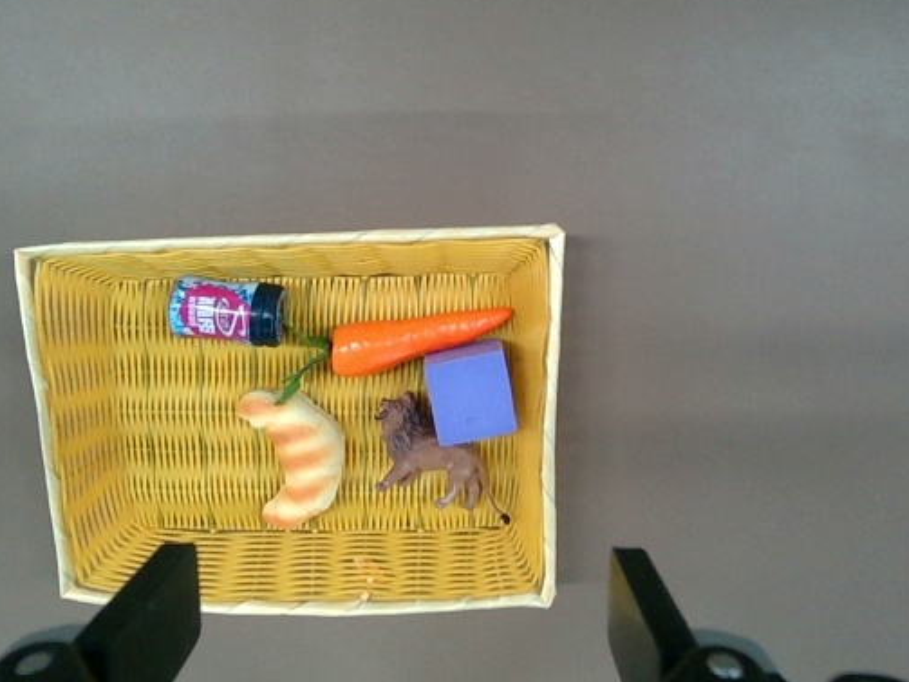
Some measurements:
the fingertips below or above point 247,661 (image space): above
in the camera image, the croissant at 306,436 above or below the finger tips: above
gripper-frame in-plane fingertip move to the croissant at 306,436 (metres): 0.103 to the left, then 0.083 down
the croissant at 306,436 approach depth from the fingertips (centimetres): 37.2
